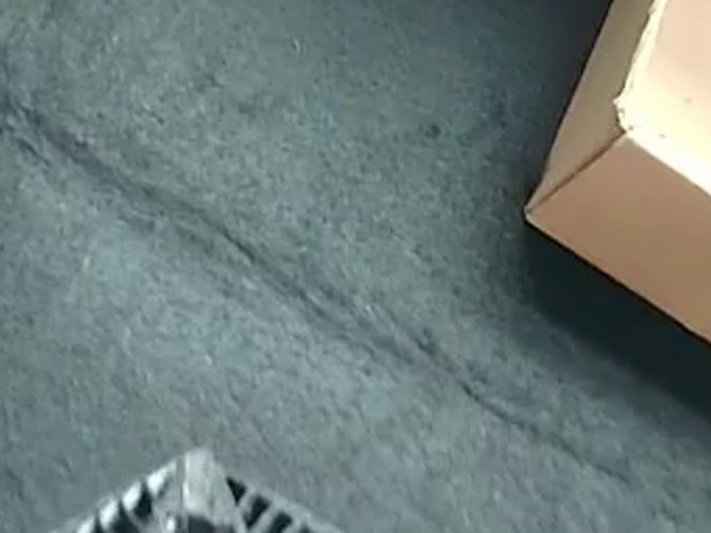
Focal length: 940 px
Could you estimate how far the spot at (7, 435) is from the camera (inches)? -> 6
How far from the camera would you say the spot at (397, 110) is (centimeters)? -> 22
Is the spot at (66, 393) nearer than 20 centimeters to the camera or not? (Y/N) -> Y
